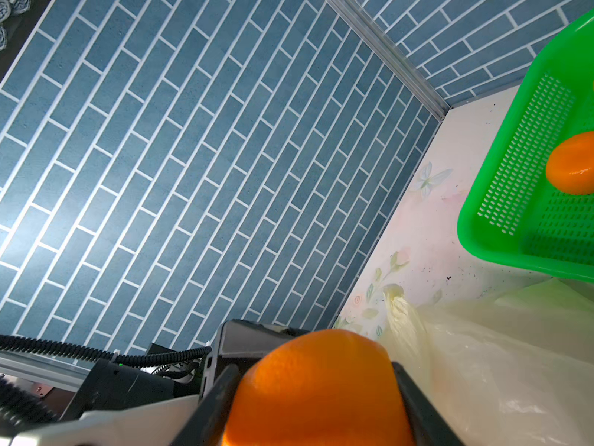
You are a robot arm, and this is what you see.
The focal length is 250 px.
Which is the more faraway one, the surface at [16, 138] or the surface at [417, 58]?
surface at [417, 58]
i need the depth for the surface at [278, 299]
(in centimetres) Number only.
69.0
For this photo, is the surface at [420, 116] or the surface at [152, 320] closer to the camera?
surface at [152, 320]
